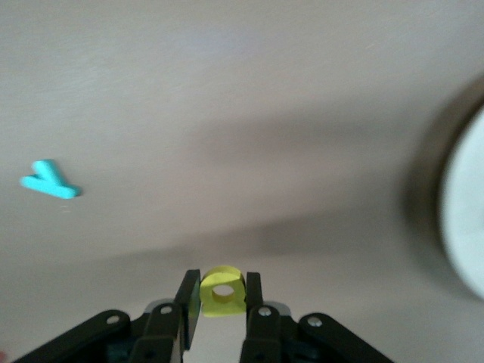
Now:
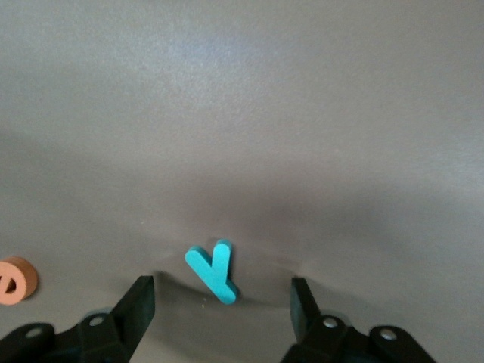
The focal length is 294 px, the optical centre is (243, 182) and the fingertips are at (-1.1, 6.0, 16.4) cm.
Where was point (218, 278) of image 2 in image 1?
[54, 184]
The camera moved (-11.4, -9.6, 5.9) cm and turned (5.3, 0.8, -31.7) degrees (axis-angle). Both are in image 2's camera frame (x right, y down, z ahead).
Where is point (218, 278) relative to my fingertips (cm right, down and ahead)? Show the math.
Same point in image 1: (54, 184)
Lens distortion: small
With the camera's turn undone = (54, 184) rotated by (-5.3, -0.8, 31.7) degrees = (70, 109)
Parallax in y = 109 - 278 = -169 px
Pixels from centre = 109 - 182 = -73 px
Depth = (focal length * move down - pixels from centre * move ahead) / parallax = (294 * (-9.6) - (-73) * 5.9) / (-169) = (-2822.4 - (-430.7)) / (-169) = -2391.7 / (-169) = 14.2 cm
Right of the camera = (x - centre x) * depth / focal length = (218 - 243) * 14.2 / 294 = -1.2 cm
Down from the camera = (y - centre y) * depth / focal length = (278 - 182) * 14.2 / 294 = 4.6 cm
Offset = (right, down, depth) - fingertips = (-1.2, 4.6, 14.2) - (-1.1, 6.0, 16.4) = (-0.1, -1.4, -2.2) cm
If I closed now, would that point be between the fingertips? maybe
